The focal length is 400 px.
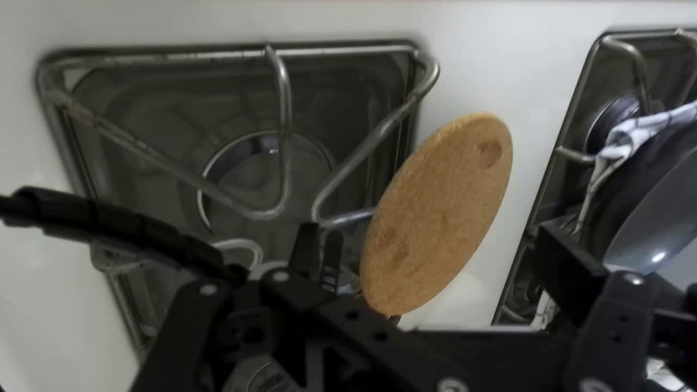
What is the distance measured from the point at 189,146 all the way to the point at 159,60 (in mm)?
55

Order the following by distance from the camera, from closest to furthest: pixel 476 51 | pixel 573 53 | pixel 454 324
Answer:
pixel 476 51, pixel 573 53, pixel 454 324

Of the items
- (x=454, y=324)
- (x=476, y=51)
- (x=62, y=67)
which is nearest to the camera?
(x=62, y=67)

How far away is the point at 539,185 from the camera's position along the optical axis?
40.5 centimetres

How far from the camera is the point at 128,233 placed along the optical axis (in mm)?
121

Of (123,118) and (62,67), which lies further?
(123,118)

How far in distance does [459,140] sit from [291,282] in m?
0.196

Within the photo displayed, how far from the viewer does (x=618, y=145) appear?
14.02 inches

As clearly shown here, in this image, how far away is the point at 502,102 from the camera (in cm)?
32.3

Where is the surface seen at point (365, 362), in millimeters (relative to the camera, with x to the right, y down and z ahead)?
(3, 32, 78)

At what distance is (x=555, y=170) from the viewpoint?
0.402 metres

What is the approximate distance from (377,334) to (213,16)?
0.606ft

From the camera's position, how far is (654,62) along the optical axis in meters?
0.383

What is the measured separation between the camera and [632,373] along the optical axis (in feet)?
0.236

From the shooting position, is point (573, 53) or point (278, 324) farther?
point (573, 53)

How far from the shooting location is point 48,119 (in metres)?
0.192

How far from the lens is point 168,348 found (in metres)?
0.086

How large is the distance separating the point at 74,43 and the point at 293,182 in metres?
0.140

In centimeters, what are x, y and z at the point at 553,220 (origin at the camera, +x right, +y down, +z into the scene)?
(23.1, 2.7, 45.6)

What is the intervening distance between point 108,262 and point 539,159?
1.184ft

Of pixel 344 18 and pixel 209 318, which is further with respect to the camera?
pixel 344 18

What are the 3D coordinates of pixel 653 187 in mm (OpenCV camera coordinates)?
(251, -9, 332)

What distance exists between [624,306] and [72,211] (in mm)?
147
